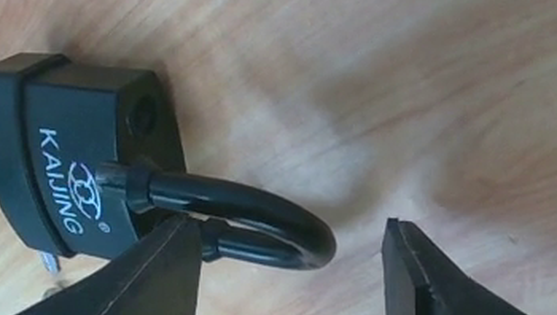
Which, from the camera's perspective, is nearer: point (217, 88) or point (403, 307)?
point (403, 307)

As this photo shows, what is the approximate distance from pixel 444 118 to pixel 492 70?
0.015m

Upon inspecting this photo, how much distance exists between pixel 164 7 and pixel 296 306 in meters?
0.089

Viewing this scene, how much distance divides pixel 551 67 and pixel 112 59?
116 mm

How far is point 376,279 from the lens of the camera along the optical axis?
17.4 cm

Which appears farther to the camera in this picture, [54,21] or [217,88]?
[54,21]

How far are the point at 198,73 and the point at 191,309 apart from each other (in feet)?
0.203

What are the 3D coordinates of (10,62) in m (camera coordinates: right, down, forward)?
(-0.072, -0.025, 0.186)

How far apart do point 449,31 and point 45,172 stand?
109 millimetres

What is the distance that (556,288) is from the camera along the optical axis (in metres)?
0.148

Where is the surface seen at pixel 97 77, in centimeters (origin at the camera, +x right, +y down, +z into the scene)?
(-4.5, -2.0, 17.4)

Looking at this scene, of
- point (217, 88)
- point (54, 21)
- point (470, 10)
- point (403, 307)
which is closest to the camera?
point (403, 307)

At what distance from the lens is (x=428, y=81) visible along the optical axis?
5.62 inches

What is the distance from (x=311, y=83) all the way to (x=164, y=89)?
0.045 meters

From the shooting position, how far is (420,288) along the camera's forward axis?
0.098 metres

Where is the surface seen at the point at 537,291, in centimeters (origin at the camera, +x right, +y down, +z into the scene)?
(5.8, 3.0, 15.1)

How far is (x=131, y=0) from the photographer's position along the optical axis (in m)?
0.177

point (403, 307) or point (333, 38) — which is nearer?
point (403, 307)

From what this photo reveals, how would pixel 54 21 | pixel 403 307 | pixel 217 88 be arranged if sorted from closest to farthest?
pixel 403 307 → pixel 217 88 → pixel 54 21

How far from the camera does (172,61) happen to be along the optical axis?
7.03 inches

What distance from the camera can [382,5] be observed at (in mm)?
141

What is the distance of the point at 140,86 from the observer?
171mm

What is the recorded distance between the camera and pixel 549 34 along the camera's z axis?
0.412 ft
